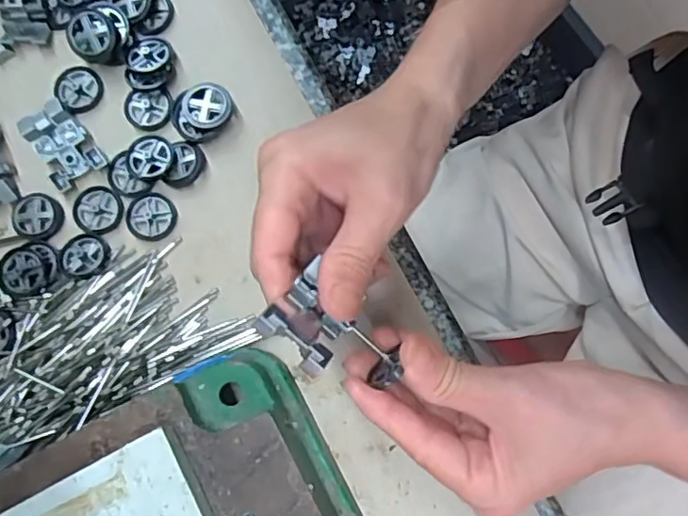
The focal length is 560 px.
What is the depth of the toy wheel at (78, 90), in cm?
33.4
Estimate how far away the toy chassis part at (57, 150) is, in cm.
32.2
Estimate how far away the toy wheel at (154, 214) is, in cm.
32.2
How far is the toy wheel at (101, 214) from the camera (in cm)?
32.4
